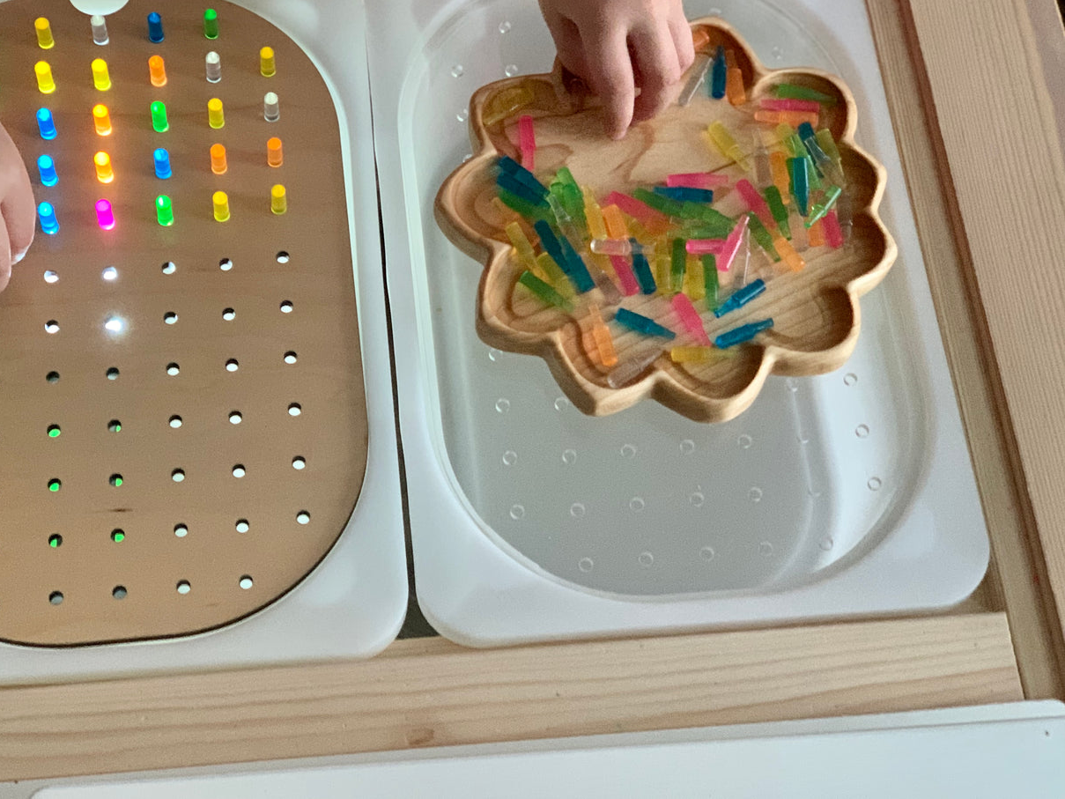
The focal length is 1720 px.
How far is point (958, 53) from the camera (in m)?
1.06
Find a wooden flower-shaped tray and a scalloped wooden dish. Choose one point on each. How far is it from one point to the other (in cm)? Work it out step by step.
Wooden flower-shaped tray: at (658, 233), depth ~ 99.2 cm
Scalloped wooden dish: at (649, 160), depth ~ 101.5 cm
Gap in the image plane ~ 4.4 cm
Depth gap = 101.5 - 99.2 = 2.3 cm
Straight-line distance = sqrt(gap in the image plane**2 + depth gap**2) = sqrt(4.4**2 + 2.3**2) = 5.0 cm
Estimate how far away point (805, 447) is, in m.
1.02
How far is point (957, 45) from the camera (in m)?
1.06
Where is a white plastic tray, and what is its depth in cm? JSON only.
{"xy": [295, 624], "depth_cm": 90.7}
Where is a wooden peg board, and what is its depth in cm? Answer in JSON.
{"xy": [144, 402], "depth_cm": 94.7}
